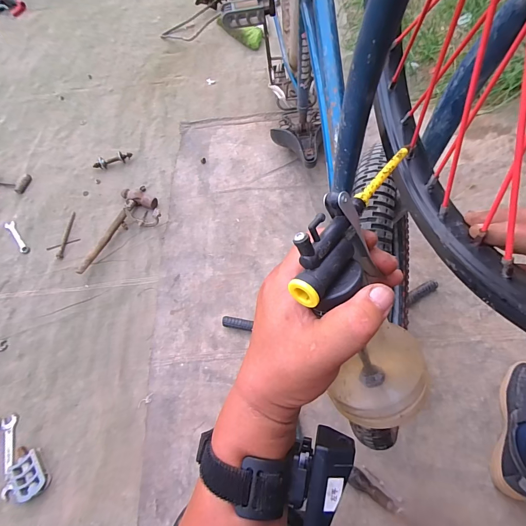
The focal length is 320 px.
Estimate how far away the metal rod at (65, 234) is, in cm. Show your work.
Endpoints: (75, 212), (58, 259)
Real size ≈ 15.9 cm
Size in pixels = √((75 − 58)² + (259 − 212)²) = 50 px
Depth = focal length × real size / size in pixels = 320 × 15.9 / 50 = 101.8 cm
